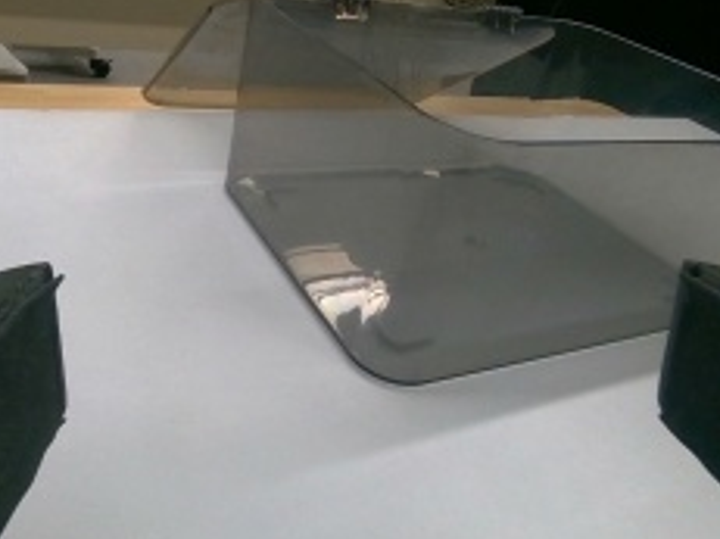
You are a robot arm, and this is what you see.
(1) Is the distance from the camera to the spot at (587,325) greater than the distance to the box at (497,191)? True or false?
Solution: True
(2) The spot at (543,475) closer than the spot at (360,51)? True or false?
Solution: True
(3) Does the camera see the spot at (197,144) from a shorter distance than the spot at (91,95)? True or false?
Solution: True
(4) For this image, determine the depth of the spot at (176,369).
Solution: About 22.7 cm
